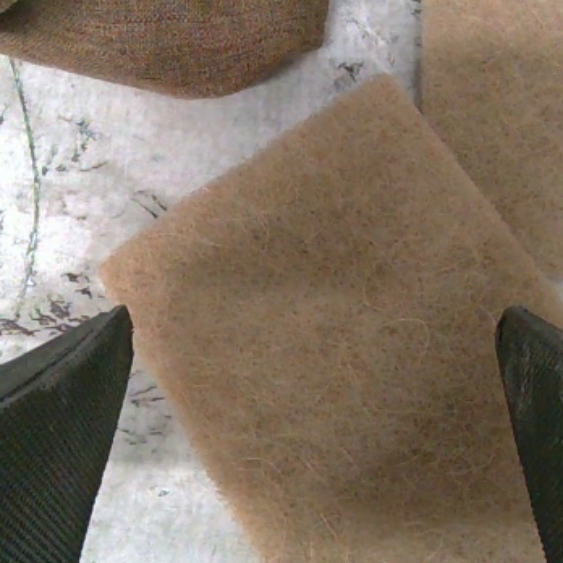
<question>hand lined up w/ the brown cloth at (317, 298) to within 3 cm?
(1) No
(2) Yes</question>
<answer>2</answer>
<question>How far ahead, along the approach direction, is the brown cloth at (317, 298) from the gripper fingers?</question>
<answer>0.6 in.</answer>
